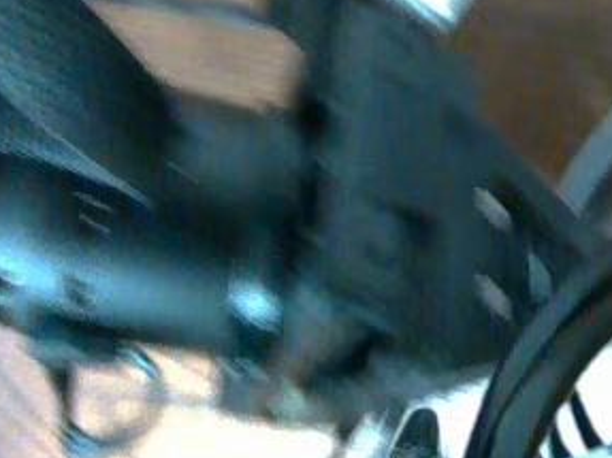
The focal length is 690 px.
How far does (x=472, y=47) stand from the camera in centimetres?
23.2

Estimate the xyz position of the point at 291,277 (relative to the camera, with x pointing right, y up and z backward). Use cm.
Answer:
(-0.2, -0.9, -13.2)

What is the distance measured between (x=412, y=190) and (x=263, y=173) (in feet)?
0.10

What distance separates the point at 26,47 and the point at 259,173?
0.04m

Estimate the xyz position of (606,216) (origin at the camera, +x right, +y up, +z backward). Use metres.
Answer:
(0.095, 0.004, -0.206)

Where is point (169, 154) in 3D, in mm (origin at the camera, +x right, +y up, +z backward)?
(-24, 14, -135)

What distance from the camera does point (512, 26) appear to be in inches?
8.71

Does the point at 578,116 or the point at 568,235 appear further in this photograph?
the point at 578,116

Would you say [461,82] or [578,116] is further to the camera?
[578,116]

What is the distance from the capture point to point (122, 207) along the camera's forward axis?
0.433 ft

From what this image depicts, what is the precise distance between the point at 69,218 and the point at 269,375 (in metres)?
0.05

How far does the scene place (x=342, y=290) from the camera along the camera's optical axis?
11.3 centimetres

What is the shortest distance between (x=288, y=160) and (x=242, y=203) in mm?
13

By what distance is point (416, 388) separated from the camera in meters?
0.13

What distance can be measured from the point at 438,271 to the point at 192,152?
51mm

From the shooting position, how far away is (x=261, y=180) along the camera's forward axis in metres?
0.14

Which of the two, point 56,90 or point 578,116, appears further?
point 578,116

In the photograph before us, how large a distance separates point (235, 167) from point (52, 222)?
0.03 m

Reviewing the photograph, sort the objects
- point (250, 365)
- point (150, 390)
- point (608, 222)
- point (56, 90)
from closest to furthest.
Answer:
point (56, 90) → point (250, 365) → point (608, 222) → point (150, 390)

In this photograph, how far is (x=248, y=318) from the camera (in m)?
0.14

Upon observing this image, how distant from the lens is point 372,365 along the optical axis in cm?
13.0

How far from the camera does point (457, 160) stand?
0.14 metres

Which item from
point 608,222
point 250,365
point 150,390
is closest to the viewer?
point 250,365
